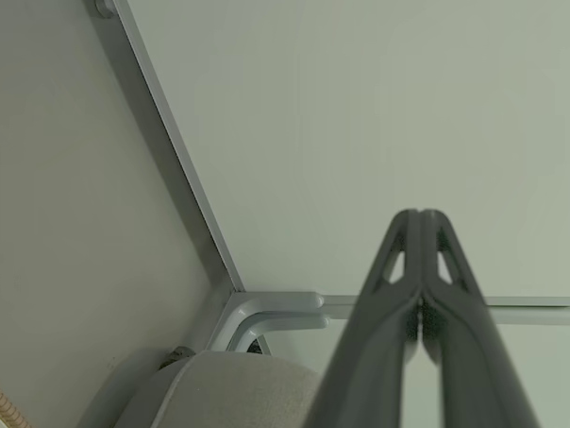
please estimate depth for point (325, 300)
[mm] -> Close to 906mm.
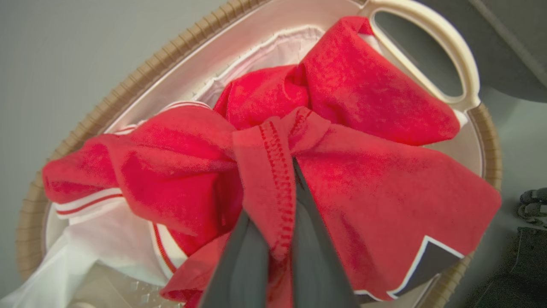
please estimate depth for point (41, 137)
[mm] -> Close to 190mm.
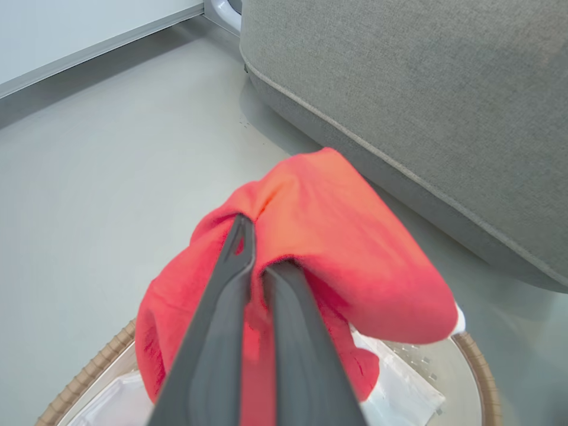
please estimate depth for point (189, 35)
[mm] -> Close to 553mm.
